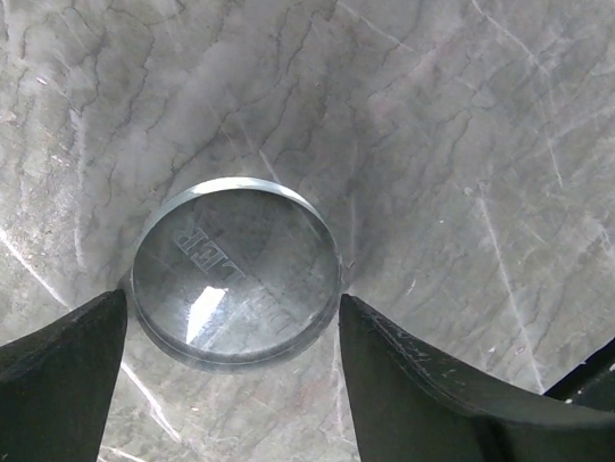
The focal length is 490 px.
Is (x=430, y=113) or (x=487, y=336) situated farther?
(x=487, y=336)

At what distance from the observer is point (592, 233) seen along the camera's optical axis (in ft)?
0.56

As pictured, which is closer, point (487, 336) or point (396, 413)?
point (396, 413)

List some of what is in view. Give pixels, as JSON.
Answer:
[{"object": "clear round disc", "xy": [237, 270]}]

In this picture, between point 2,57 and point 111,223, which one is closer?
point 2,57

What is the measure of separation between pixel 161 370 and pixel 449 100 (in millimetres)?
122

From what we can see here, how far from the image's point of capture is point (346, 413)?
184 millimetres

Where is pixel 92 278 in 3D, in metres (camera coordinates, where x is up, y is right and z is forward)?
(-0.014, -0.065, 0.142)

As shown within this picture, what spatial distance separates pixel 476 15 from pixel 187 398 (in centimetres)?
14.7

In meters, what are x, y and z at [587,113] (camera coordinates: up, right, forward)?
(0.034, 0.080, 0.152)

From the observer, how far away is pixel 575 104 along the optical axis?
150 millimetres

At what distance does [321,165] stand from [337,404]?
0.09 meters

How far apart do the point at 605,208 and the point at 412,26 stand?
0.294ft

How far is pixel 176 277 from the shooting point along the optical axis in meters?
0.15

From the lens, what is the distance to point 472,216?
15.9cm

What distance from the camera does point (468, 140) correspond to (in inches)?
5.84

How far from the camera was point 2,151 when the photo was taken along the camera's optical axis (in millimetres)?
122

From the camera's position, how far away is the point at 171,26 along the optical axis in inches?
4.69
